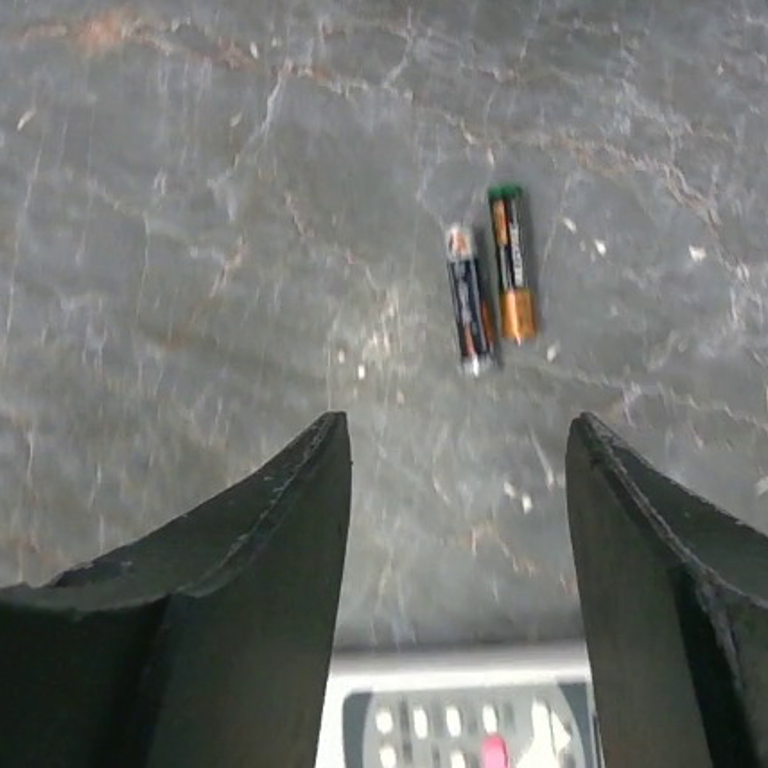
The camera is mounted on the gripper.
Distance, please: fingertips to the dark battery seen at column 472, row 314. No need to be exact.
0.07 m
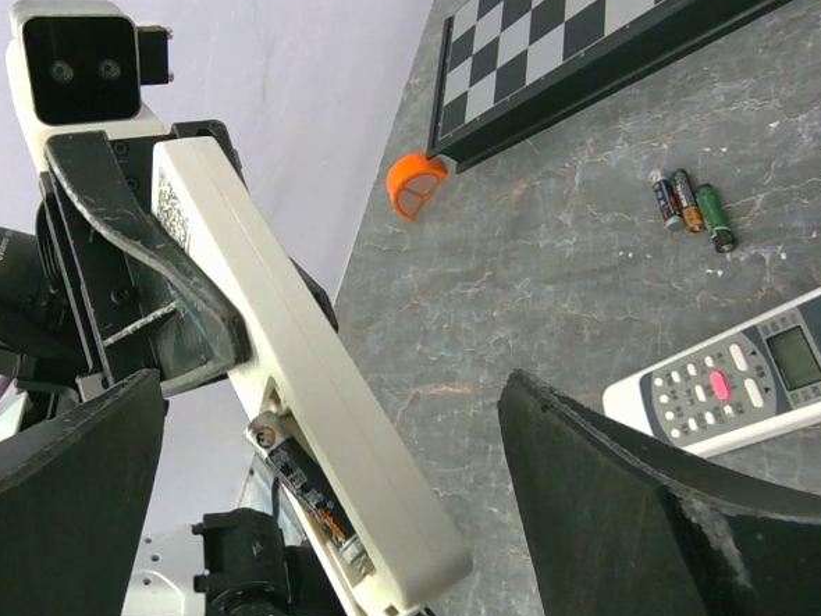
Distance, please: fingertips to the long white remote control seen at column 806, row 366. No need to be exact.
0.24 m
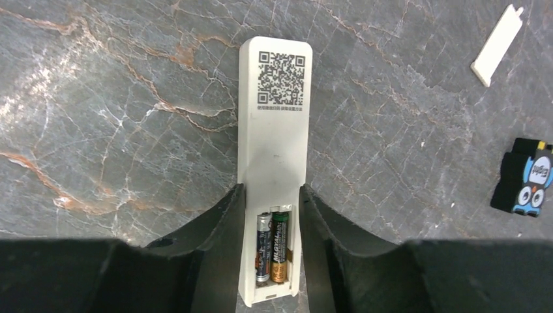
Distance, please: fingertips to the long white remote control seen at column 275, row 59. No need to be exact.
0.07 m
